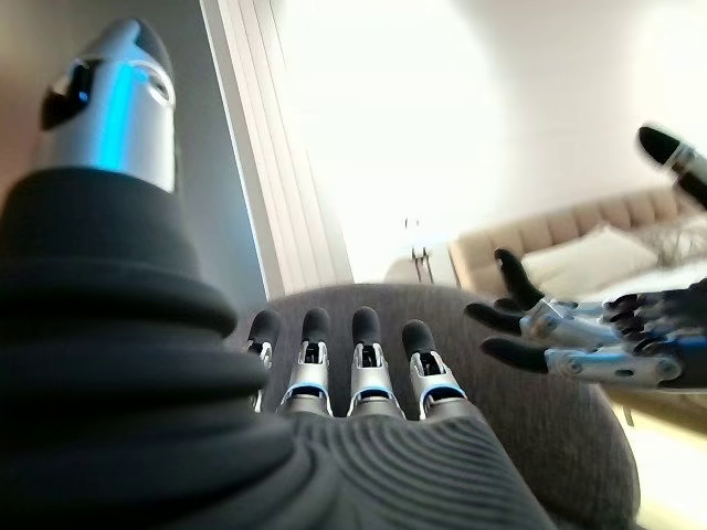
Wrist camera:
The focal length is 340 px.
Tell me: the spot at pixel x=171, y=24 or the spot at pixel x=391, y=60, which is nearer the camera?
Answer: The spot at pixel x=171, y=24.
